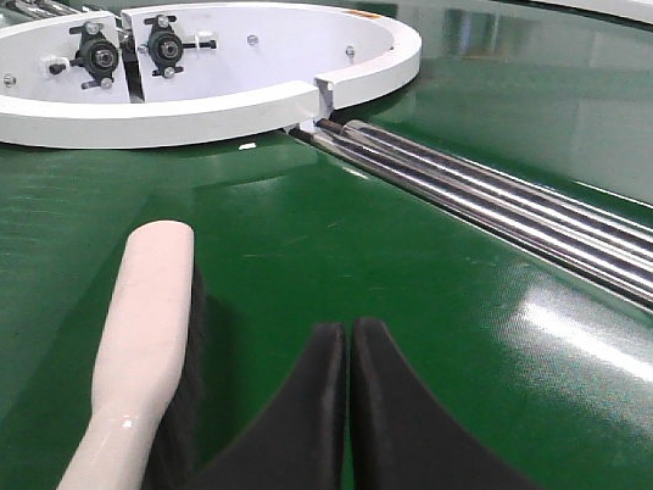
Is it the surface at x=137, y=411 or the surface at x=85, y=285 that's farther from the camera? Answer in a sentence.
Answer: Between the surface at x=137, y=411 and the surface at x=85, y=285, the object deeper in the scene is the surface at x=85, y=285.
Tell me the distance from the camera to the surface at x=422, y=358. (Unit: m) Answer in a sentence.
Answer: The image puts the surface at x=422, y=358 at a depth of 0.340 m.
Which is more close to camera, the surface at x=202, y=272 or the surface at x=581, y=340? Answer in a sentence.
Answer: Comparing how far the surface at x=202, y=272 and the surface at x=581, y=340 are from the camera, the nearer is the surface at x=581, y=340.
